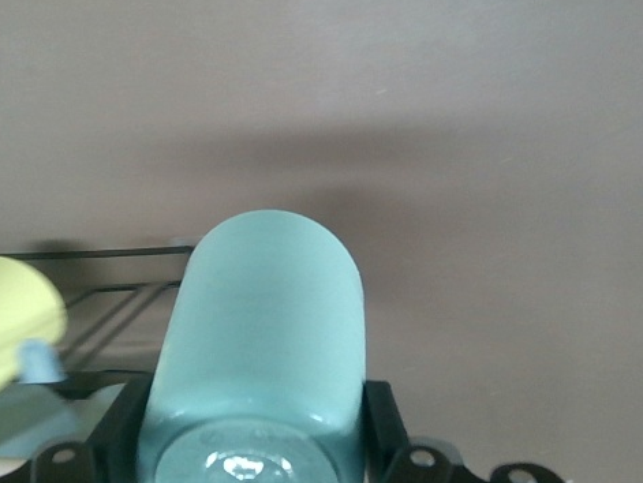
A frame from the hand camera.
(1) Estimate the camera's range to the pale mint-green cup at pixel (x=255, y=363). In mm, please. No need to be exact.
Solution: 126
(2) Please tell me the depth of the spot at (x=369, y=40) as seen from the camera. In mm, please. No need to be exact.
Solution: 347
(3) depth of the spot at (x=538, y=67)
In mm, please. No need to be exact.
Solution: 345
(4) the spot at (x=67, y=33) further than 200 millimeters from cam
Yes or no?
Solution: yes
(5) How much distance separates the camera from the spot at (x=635, y=193), in mm? No need to be exact.
Solution: 366
